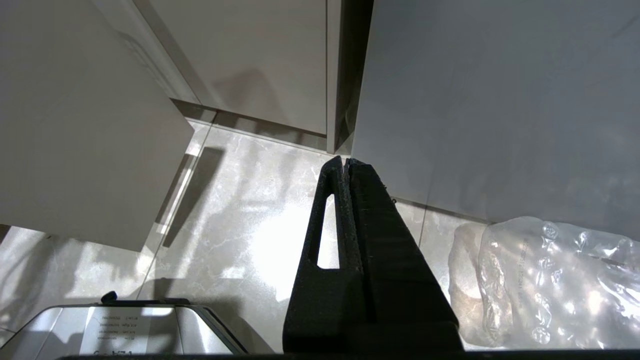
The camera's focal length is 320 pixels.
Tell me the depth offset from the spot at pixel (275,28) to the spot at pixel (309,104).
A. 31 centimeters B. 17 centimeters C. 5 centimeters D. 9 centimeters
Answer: B. 17 centimeters
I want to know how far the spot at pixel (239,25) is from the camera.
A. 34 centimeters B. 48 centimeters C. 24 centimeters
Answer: B. 48 centimeters
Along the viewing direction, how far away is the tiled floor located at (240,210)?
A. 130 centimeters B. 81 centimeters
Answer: B. 81 centimeters
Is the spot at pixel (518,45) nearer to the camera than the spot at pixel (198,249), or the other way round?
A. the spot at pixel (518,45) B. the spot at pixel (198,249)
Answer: A. the spot at pixel (518,45)
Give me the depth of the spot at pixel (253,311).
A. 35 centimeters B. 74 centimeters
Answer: B. 74 centimeters
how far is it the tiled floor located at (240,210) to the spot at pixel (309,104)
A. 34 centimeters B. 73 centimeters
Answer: A. 34 centimeters
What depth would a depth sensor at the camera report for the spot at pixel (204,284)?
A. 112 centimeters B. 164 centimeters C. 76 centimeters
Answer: C. 76 centimeters
